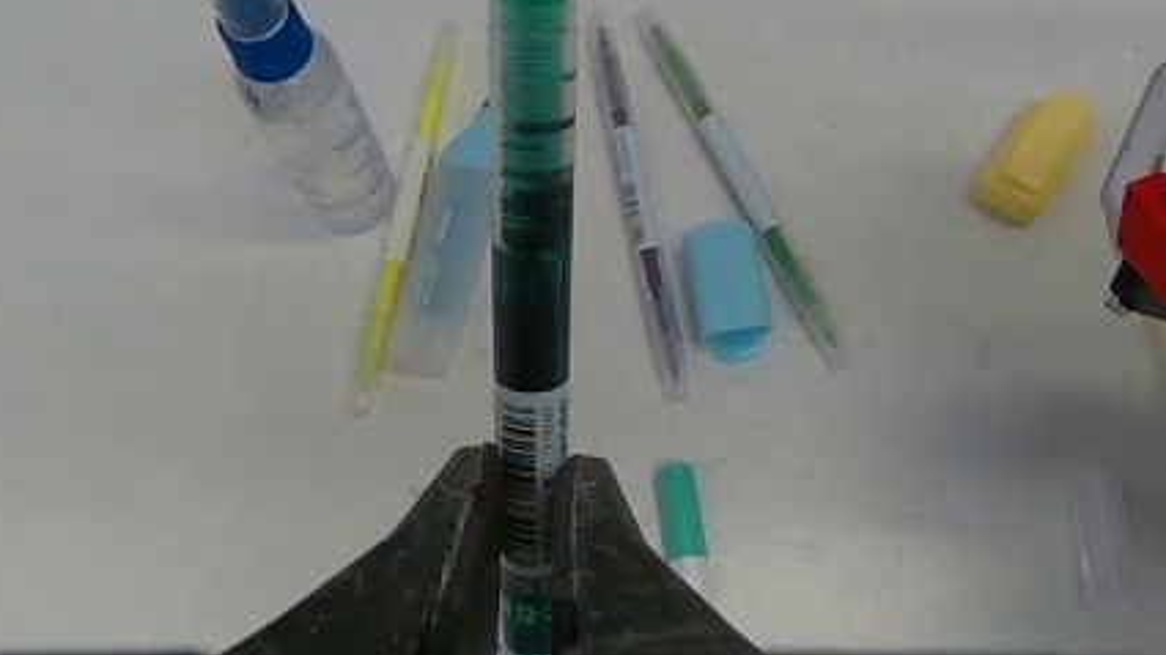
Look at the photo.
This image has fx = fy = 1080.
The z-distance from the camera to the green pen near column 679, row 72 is 15.5 inches.
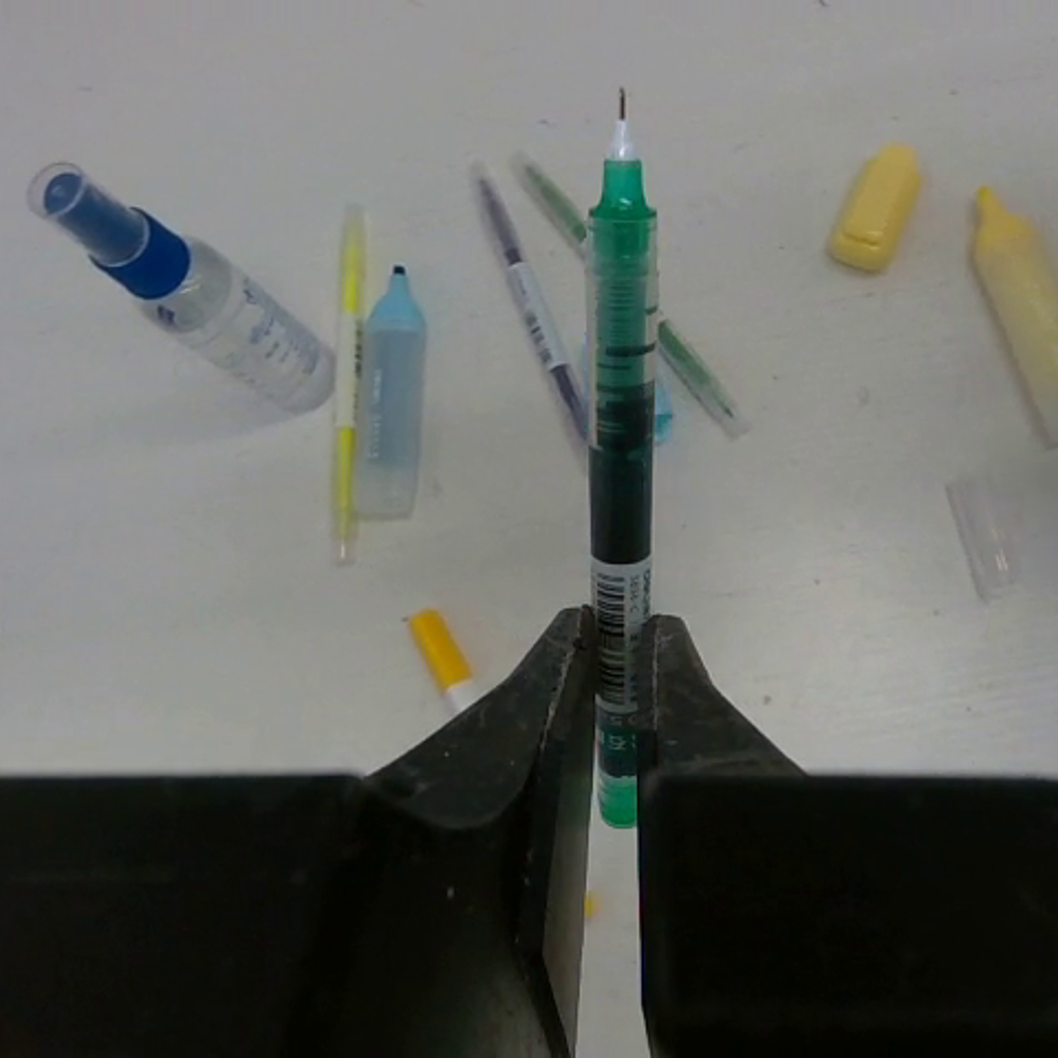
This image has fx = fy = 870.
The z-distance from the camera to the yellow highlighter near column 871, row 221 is 12.6 inches.
